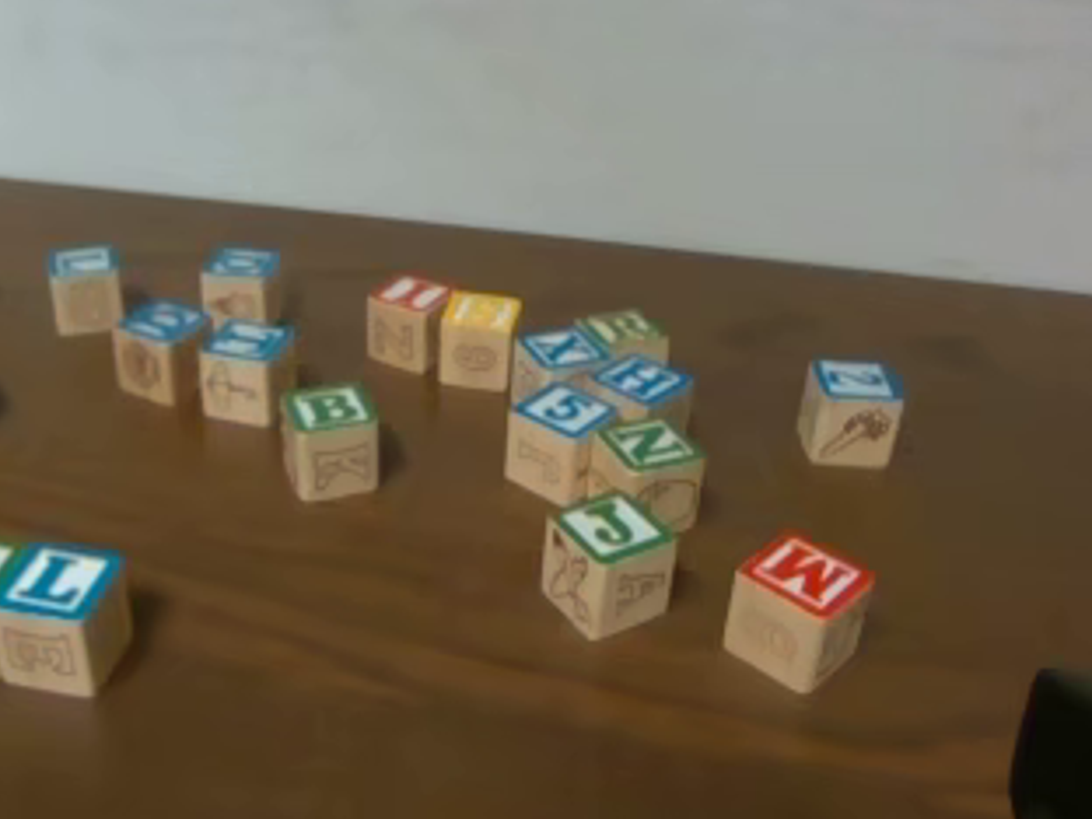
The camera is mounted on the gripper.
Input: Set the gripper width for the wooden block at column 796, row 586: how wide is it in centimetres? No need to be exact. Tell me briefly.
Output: Roughly 4 centimeters.
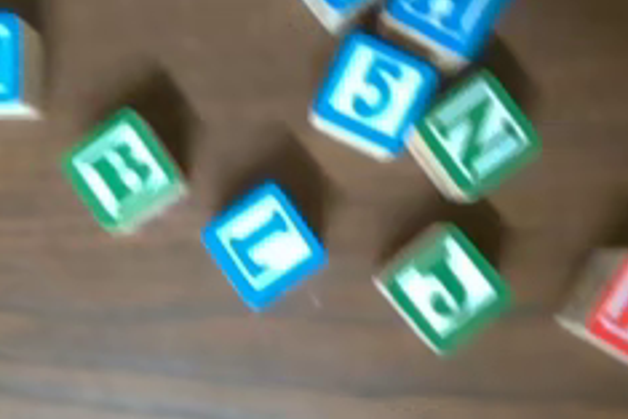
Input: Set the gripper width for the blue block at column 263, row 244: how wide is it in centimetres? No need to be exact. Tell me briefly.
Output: Roughly 3 centimeters.
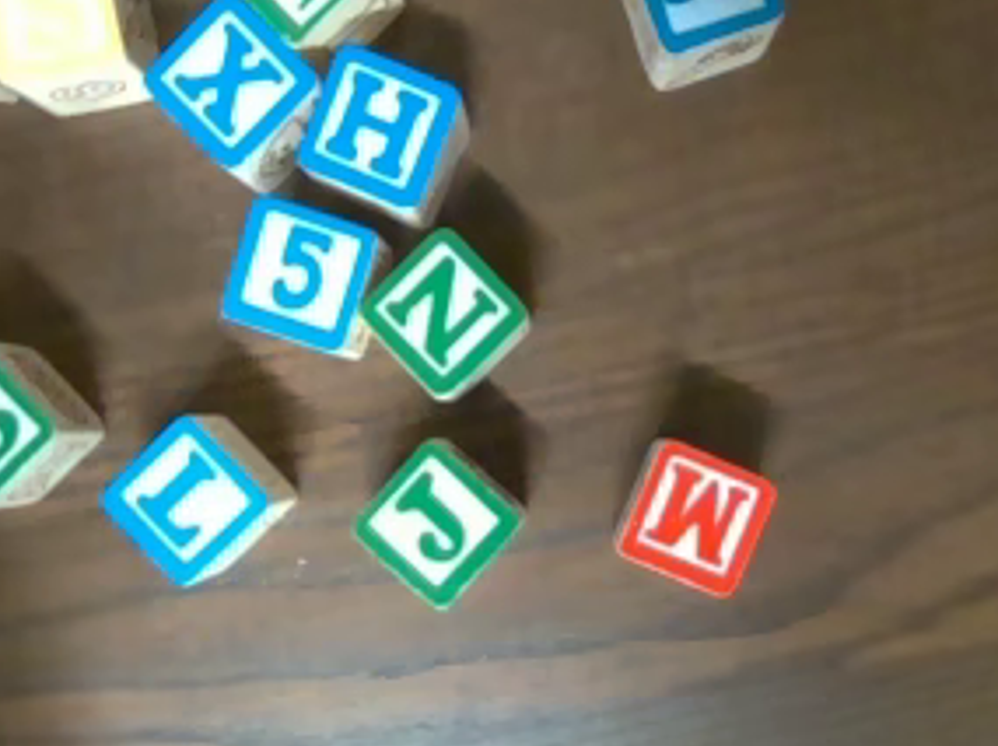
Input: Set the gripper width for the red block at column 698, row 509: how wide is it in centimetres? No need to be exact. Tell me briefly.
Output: Roughly 3 centimeters.
